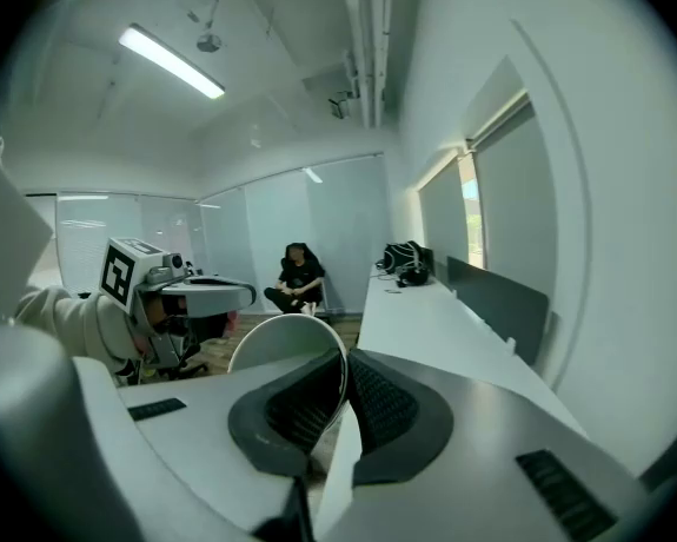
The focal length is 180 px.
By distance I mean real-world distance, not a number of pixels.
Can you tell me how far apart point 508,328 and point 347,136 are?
2879 mm

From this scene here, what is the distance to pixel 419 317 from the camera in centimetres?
87.3

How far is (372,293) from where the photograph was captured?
1.337 m

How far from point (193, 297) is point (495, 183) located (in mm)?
1285

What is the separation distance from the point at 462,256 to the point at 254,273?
9.734 feet

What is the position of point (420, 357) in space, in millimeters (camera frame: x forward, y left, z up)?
(595, -304, -326)

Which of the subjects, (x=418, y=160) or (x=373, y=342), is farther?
(x=418, y=160)

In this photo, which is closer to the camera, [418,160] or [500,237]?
[500,237]

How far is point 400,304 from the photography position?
107.4 centimetres

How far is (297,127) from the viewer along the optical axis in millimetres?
2315

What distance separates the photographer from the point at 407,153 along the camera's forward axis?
1847 millimetres

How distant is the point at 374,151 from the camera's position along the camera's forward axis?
223.9 cm

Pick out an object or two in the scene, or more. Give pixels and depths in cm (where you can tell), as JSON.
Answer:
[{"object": "paper cup", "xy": [285, 341]}, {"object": "black bag", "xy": [406, 260], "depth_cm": 169.8}]

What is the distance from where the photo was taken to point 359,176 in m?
2.364

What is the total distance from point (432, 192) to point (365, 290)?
1635 millimetres

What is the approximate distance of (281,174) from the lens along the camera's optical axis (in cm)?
253.1

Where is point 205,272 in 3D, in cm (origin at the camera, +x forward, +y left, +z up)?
(302.6, 256.8, -5.0)
